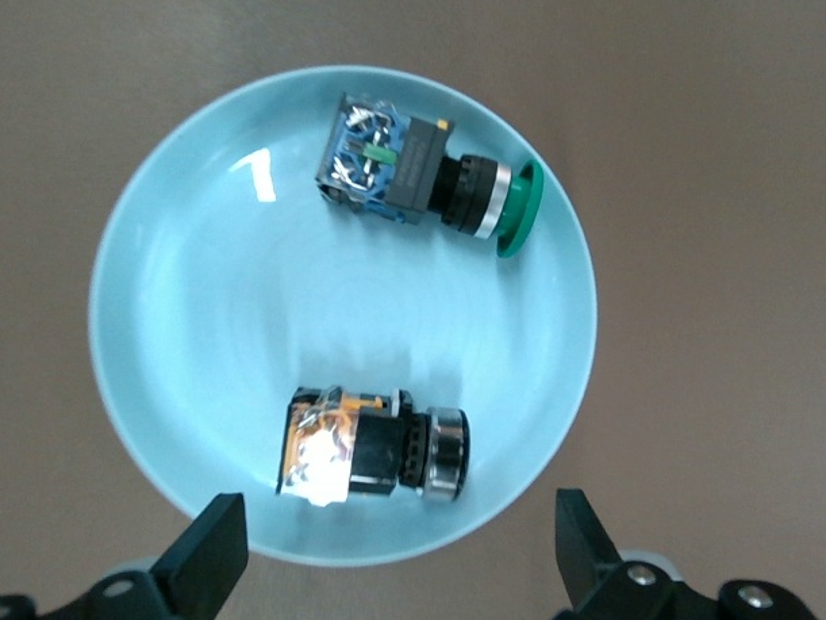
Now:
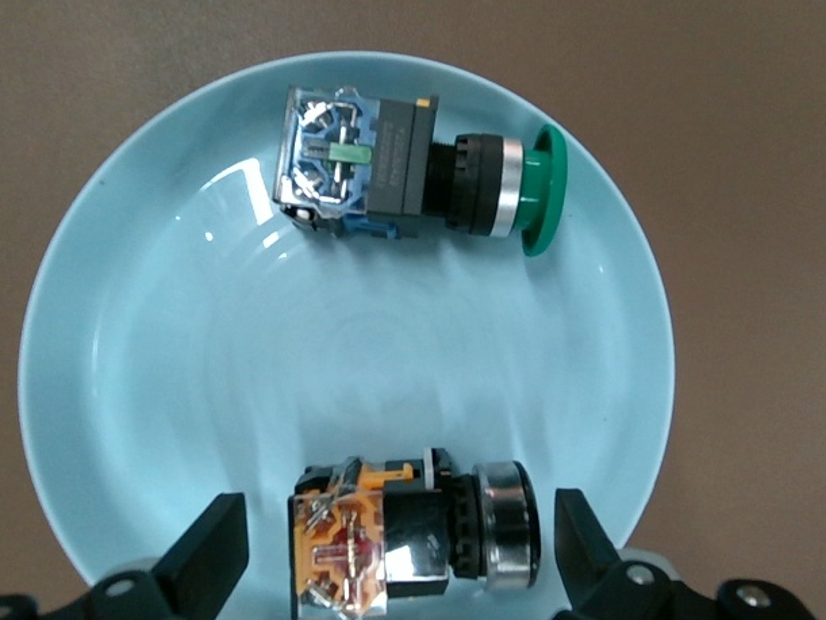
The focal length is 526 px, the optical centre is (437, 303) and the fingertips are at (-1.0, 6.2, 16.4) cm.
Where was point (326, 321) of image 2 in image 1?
[333, 278]
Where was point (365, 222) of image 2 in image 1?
[381, 208]
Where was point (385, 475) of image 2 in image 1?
[361, 401]
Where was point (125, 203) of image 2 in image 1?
[192, 156]
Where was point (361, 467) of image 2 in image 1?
[342, 394]
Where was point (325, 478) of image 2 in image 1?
[315, 396]
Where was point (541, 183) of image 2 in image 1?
[520, 204]
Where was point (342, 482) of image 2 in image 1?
[328, 401]
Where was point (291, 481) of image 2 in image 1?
[288, 394]
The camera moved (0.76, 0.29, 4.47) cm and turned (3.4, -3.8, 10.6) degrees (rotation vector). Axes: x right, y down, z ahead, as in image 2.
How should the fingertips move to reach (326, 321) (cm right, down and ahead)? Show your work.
Match in image 1: (333, 278)
Lens distortion: small
Without the rotation = (333, 278) rotated by (-3.4, 3.8, -10.6) degrees = (369, 325)
Shift in x = 369 - 326 = 43 px
Pixels from centre = 369 - 437 = -68 px
Depth = (focal length × move right - pixels from centre × move ahead) / shift = (526 × 0.76 - (-68) × 4.47) / 43 = (399.76 - (-303.96)) / 43 = 703.72 / 43 = 16.4 cm
Right of the camera = (x - centre x) × depth / focal length = (326 - 437) × 16.4 / 526 = -3.5 cm
Down from the camera = (y - centre y) × depth / focal length = (321 - 303) × 16.4 / 526 = 0.6 cm
Offset = (right, down, depth) - fingertips = (-3.5, 0.6, 16.4) - (-1.0, 6.2, 16.4) = (-2.5, -5.6, 0.0) cm
Between the fingers? no
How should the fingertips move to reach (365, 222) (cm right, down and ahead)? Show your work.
Match in image 1: (381, 208)
Lens distortion: small
Without the rotation = (381, 208) rotated by (-3.4, 3.8, -10.6) degrees = (403, 249)
Shift in x = 403 - 365 = 38 px
Pixels from centre = 403 - 437 = -34 px
Depth = (focal length × move right - pixels from centre × move ahead) / shift = (526 × 0.76 - (-34) × 4.47) / 38 = (399.76 - (-151.98)) / 38 = 551.74 / 38 = 14.5 cm
Right of the camera = (x - centre x) × depth / focal length = (365 - 437) × 14.5 / 526 = -2.0 cm
Down from the camera = (y - centre y) × depth / focal length = (222 - 303) × 14.5 / 526 = -2.2 cm
Offset = (right, down, depth) - fingertips = (-2.0, -2.2, 14.5) - (-1.0, 6.2, 16.4) = (-1.0, -8.4, -1.9) cm
Between the fingers? no
